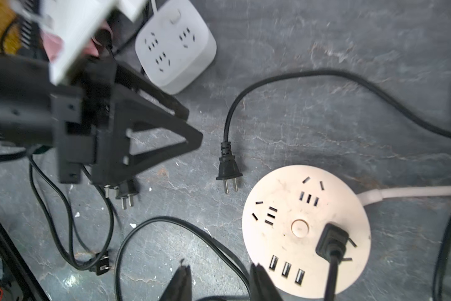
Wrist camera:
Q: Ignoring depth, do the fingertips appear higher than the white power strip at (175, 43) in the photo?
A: no
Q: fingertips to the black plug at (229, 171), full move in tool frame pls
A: 0.009m to the right, then 0.033m down, then 0.143m forward
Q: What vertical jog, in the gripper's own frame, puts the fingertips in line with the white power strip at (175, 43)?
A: 0.088m up
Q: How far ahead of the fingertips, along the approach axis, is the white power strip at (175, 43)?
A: 0.236m
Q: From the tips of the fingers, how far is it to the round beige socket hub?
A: 0.123m
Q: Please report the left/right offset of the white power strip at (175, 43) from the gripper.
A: 0.060m to the left
